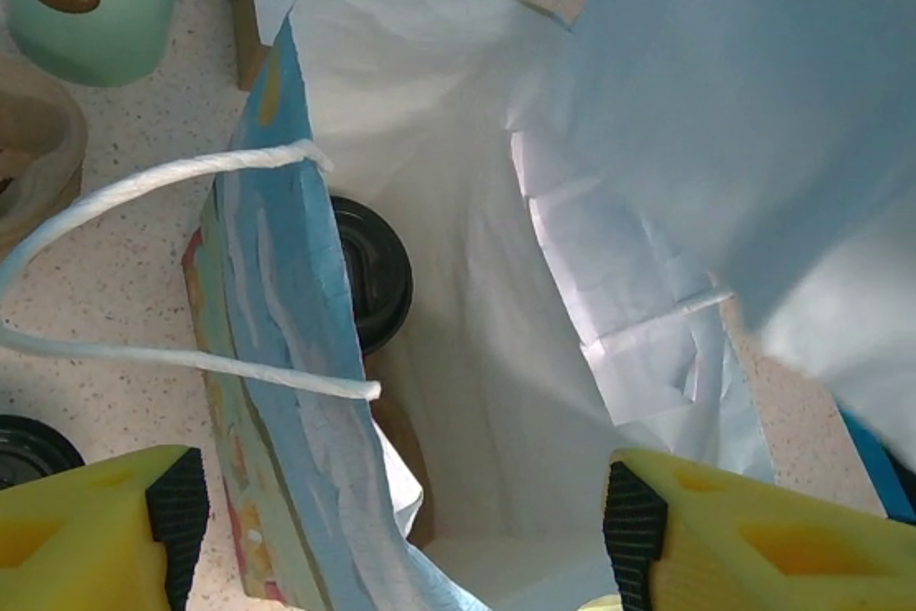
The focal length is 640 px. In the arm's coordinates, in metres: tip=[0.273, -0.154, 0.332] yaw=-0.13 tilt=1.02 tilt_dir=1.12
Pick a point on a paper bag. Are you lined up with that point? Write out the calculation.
Paper bag: pixel (562, 340)
Going straight down, the gripper lands at: (129, 540)
Error right in the picture ~ 0.137 m
Error up in the picture ~ 0.077 m
Picture right, in the arm's axes = (cos(yaw), sin(yaw)) = (cos(-0.13), sin(-0.13)) = (0.992, -0.130)
Picture up, in the arm's axes = (-sin(yaw), cos(yaw)) = (0.130, 0.992)
Move = error right * picture right + error up * picture up = 0.137 * (0.992, -0.130) + 0.077 * (0.130, 0.992) = (0.146, 0.059) m
New position = tip + move = (0.273, -0.154) + (0.146, 0.059) = (0.419, -0.095) m
Length of the move = sqrt(0.146**2 + 0.059**2) = 0.157 m
Lined up (within 0.02 m)? 0.157 >= 0.02, so no
